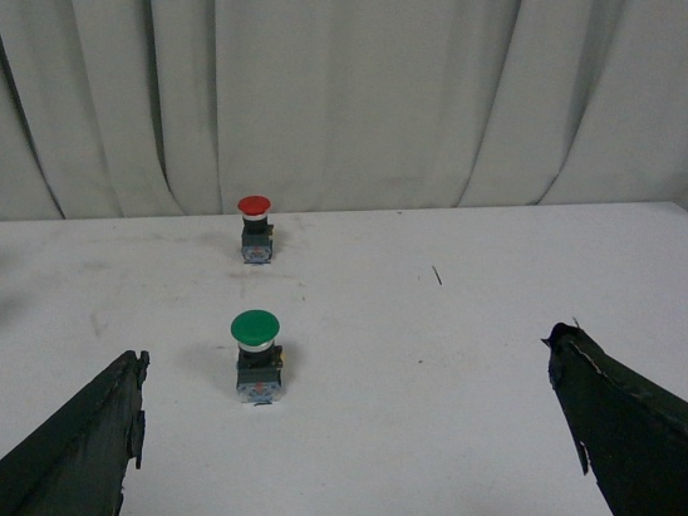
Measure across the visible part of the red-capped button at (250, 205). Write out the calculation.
Actual span ≈ 3.7 cm
Endpoints: (237, 205), (270, 205)
Span in the image = 270 − 237 = 33 px
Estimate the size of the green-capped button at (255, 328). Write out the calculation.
Actual span ≈ 3.7 cm
Endpoints: (231, 328), (279, 328)
Span in the image = 279 − 231 = 48 px
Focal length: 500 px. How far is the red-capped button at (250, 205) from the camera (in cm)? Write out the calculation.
Depth = focal length × actual span / span in the image = 500 × 3.7 / 33 = 56.1 cm
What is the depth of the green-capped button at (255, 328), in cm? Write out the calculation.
Depth = focal length × actual span / span in the image = 500 × 3.7 / 48 = 38.5 cm
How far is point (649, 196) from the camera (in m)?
0.70
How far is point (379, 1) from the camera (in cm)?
53.5
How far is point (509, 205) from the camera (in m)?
0.71
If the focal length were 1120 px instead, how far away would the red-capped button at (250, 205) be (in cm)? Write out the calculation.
Depth = focal length × actual span / span in the image = 1120 × 3.7 / 33 = 125.6 cm
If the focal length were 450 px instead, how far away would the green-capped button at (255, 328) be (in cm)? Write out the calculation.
Depth = focal length × actual span / span in the image = 450 × 3.7 / 48 = 34.7 cm
